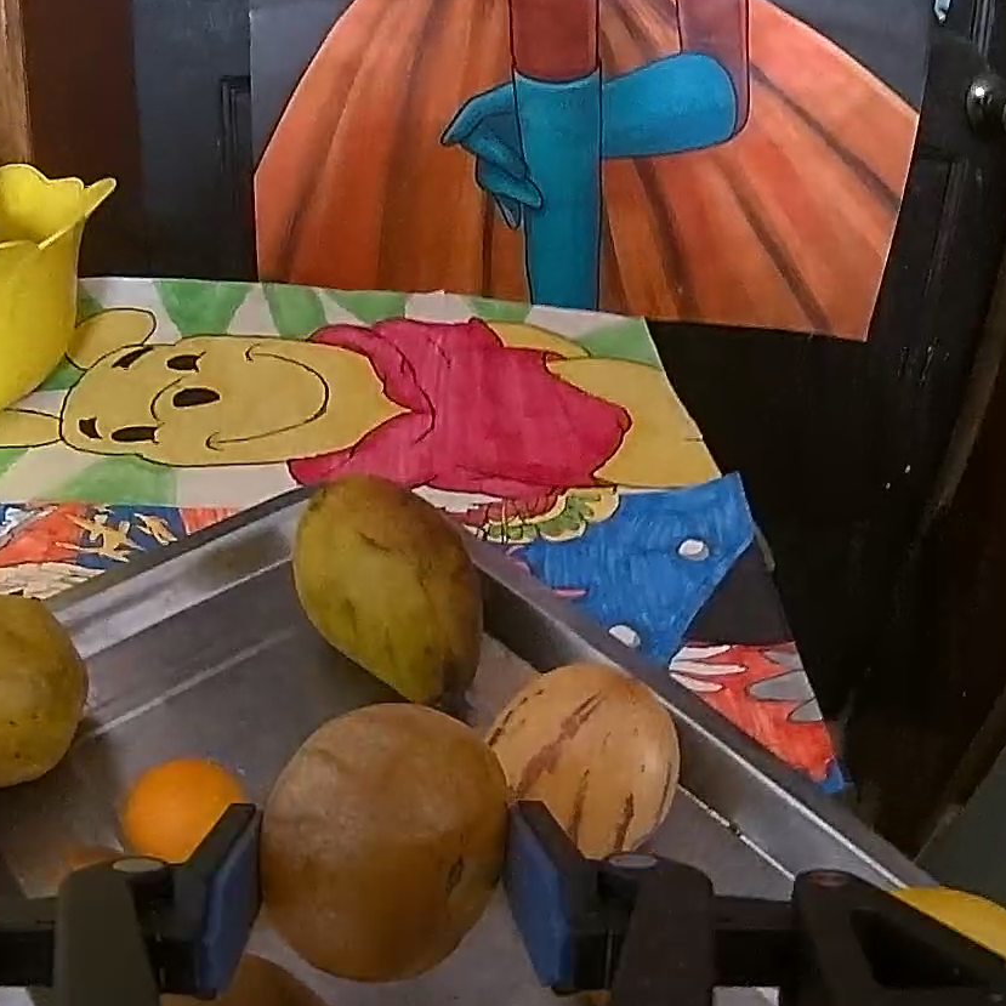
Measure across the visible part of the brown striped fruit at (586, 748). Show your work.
True span ≈ 4.6 cm
Edges: (519, 695), (666, 810)
Span in pixels = √((666 − 519)² + (810 − 695)²) = 187 px
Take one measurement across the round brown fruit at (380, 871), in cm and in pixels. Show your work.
True span ≈ 4.6 cm
Edges: (372, 981), (393, 704)
Span in pixels = √((393 − 372)² + (981 − 704)²) = 278 px
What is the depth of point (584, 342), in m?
0.495
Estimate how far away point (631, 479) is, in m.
0.365
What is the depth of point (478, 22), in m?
0.604
